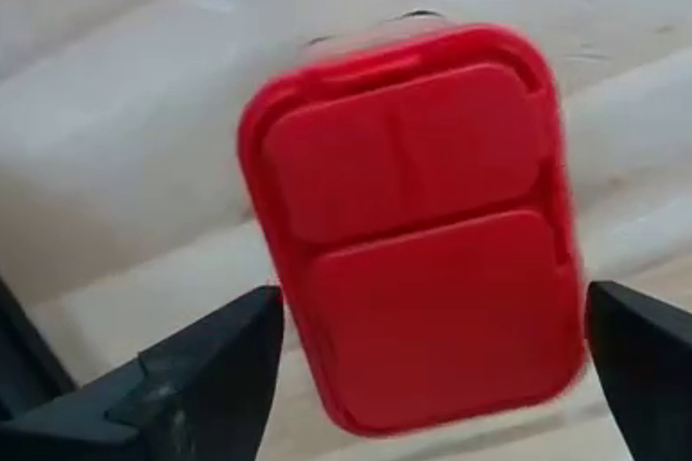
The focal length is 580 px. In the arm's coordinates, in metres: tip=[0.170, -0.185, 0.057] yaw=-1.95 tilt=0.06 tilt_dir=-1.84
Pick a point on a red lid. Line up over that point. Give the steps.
Red lid: pixel (398, 139)
Spot straight below the gripper: (426, 308)
Offset right in the picture ≈ -0.007 m
Offset up in the picture ≈ 0.035 m
Picture right, in the arm's axes = (cos(yaw), sin(yaw)) = (cos(-1.95), sin(-1.95)) = (-0.370, -0.929)
Picture up, in the arm's axes = (-sin(yaw), cos(yaw)) = (0.929, -0.370)
Move = offset right × picture right + offset up × picture up = -0.007 × (-0.370, -0.929) + 0.035 × (0.929, -0.370) = (0.035, -0.006) m
Goal = tip + move = (0.170, -0.185) + (0.035, -0.006) = (0.205, -0.191) m
Length of the move = √(0.035² + (-0.006)²) = 0.036 m
Already lined up (within 0.02 m)? 0.036 ≥ 0.02, so no
